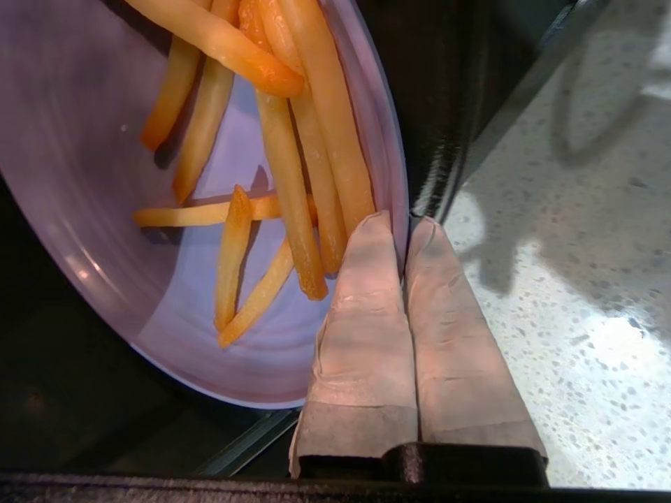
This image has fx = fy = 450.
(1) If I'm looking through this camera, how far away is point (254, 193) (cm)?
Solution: 17.1
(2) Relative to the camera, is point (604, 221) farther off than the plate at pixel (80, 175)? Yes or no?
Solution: No.
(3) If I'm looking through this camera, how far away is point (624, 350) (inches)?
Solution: 7.1
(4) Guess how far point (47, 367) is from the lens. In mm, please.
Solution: 271
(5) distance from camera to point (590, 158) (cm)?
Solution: 16.4
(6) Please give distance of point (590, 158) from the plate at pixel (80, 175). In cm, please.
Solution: 21.3
